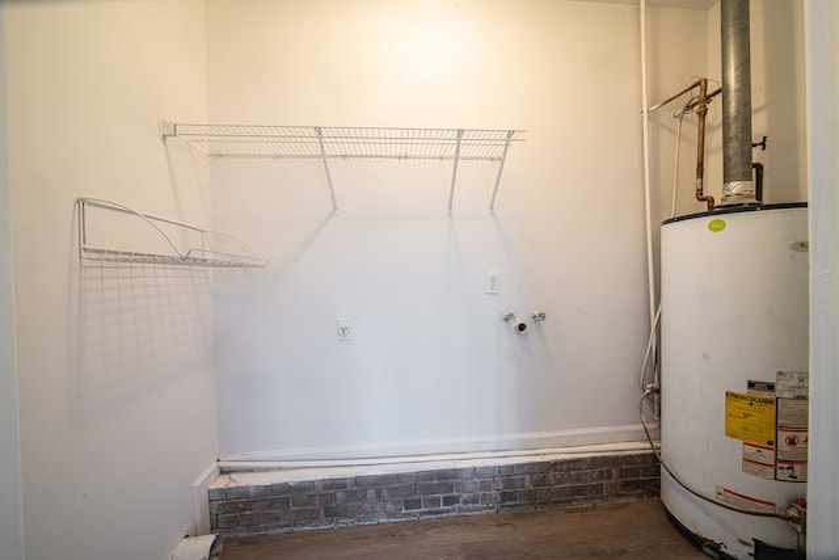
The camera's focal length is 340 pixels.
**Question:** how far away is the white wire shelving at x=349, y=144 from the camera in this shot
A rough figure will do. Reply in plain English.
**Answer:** About 143 cm.

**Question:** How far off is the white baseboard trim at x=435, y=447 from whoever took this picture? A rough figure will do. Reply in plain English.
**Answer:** Estimated at 148 cm.

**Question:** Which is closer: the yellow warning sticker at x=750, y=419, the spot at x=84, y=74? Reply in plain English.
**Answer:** The spot at x=84, y=74, by the look of it.

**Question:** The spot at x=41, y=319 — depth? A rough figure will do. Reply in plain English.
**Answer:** 84 cm from the camera.

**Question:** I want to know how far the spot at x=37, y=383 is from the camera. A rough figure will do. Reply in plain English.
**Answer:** Estimated at 83 cm.

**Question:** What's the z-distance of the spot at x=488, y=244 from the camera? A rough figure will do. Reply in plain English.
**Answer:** 150 cm, roughly.

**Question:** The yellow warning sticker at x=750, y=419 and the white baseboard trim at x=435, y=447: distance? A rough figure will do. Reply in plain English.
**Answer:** Around 115 cm, point to point.

